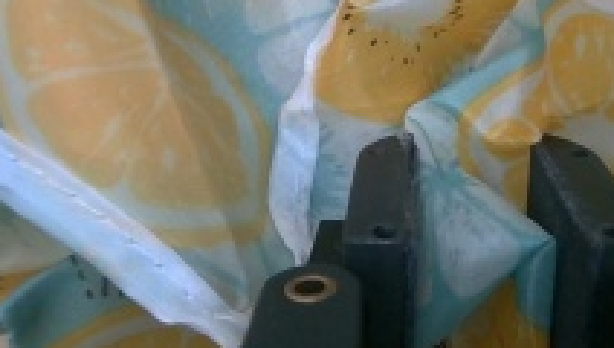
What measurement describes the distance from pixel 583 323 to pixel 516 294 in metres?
0.01

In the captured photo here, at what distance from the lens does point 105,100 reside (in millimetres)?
97

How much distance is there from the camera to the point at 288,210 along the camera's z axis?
0.10 metres

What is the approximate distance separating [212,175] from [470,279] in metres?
0.04

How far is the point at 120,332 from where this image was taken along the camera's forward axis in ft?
0.35

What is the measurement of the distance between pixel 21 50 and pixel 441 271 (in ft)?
0.23

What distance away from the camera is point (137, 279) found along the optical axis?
0.10m

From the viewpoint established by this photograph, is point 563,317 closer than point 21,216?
Yes

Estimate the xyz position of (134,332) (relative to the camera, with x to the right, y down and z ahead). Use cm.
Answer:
(-2.7, 2.5, 10.7)

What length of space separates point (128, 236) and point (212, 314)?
1.7 cm

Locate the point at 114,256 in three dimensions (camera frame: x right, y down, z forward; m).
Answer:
(-0.027, 0.012, 0.096)

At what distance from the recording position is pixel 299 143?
106mm

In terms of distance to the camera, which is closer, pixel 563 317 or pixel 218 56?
pixel 563 317

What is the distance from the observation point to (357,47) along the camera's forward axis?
0.10 meters

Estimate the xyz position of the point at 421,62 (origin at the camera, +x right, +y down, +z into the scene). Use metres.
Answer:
(0.019, -0.019, 0.103)

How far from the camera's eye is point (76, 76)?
97 millimetres

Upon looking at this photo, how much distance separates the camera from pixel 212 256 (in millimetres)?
96

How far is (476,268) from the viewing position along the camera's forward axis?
0.09 meters

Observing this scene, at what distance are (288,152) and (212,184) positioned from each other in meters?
0.01

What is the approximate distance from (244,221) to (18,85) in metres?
0.04
